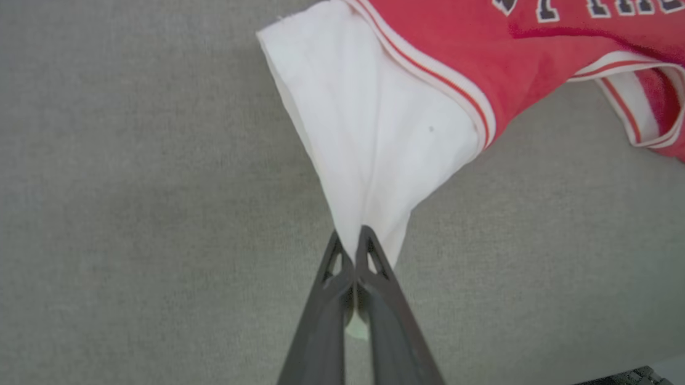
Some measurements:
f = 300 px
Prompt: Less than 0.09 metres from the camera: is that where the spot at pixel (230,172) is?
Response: no

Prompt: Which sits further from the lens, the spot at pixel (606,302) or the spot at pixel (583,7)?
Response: spot at pixel (606,302)

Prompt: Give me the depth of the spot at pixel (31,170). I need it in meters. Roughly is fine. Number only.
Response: 0.20

